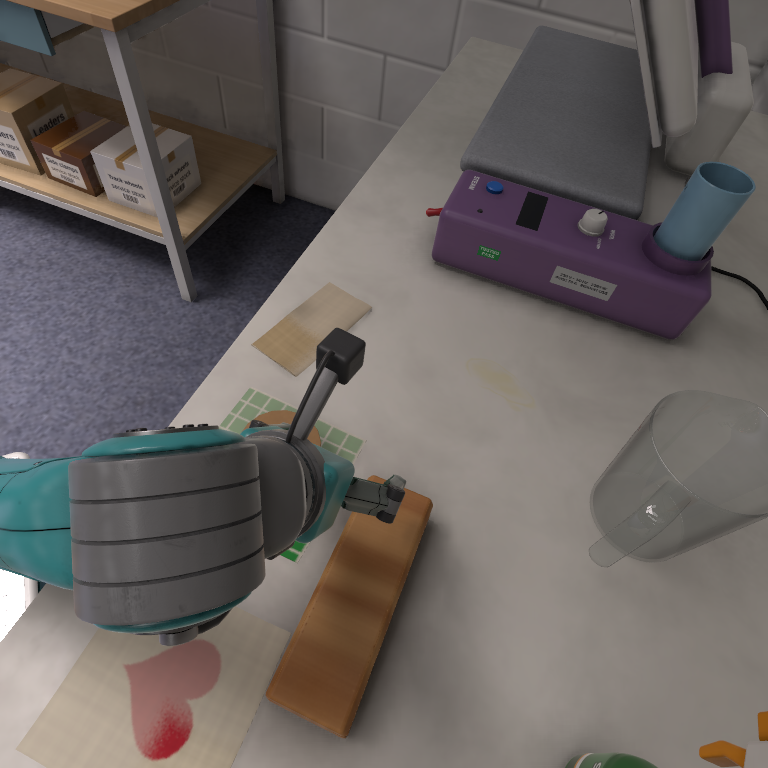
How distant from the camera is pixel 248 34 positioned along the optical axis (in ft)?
6.005

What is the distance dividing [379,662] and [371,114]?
6.222 feet

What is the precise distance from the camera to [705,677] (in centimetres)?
45.6

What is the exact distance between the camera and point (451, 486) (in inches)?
21.34

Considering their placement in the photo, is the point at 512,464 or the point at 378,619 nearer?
the point at 378,619

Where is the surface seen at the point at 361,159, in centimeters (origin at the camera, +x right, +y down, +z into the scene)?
(-8.9, -89.1, 203.4)

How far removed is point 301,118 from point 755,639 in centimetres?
209.2

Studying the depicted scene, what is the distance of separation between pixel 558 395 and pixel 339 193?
1816 millimetres

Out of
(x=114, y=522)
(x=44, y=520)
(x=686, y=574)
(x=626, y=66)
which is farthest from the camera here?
(x=626, y=66)

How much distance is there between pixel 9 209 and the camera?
2061 mm

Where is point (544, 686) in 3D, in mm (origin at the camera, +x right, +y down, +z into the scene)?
(138, 259, 440)

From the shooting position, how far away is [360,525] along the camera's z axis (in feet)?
1.511

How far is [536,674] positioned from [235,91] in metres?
2.225

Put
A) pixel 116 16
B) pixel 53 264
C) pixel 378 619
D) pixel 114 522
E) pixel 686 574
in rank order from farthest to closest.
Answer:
pixel 53 264
pixel 116 16
pixel 686 574
pixel 378 619
pixel 114 522

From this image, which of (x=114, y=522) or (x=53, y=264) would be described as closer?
(x=114, y=522)

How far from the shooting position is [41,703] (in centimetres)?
39.8

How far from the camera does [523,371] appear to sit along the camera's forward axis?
25.43 inches

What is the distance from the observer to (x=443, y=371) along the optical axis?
2.077ft

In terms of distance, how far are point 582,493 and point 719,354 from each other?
1.066 ft

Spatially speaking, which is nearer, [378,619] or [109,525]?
[109,525]

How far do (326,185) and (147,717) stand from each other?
6.903 feet

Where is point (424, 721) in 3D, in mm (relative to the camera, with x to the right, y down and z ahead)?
(33, 274, 416)

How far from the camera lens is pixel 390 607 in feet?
1.390
